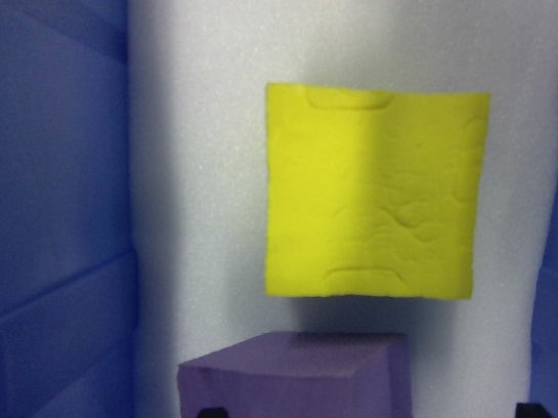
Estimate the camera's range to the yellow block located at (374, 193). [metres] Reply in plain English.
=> The z-distance from the camera to the yellow block located at (374, 193) is 0.129 m.
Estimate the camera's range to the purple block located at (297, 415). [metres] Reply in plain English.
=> The z-distance from the camera to the purple block located at (297, 415) is 0.127 m.
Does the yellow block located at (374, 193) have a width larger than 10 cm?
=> no
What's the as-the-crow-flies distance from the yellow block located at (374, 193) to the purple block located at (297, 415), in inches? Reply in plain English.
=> Measured in 3D, the distance from the yellow block located at (374, 193) to the purple block located at (297, 415) is 2.5 in.
